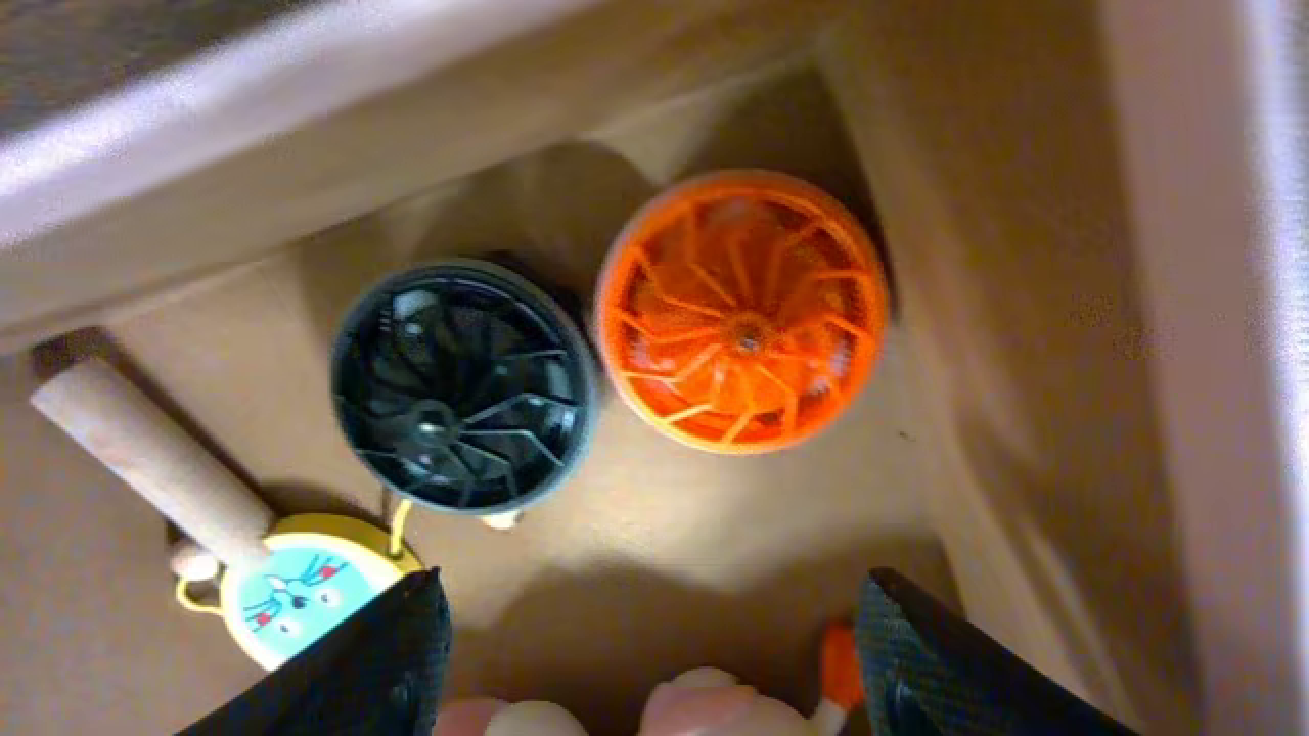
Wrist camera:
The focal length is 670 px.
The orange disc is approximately 5 centimetres in width.
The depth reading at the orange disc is 12 centimetres.
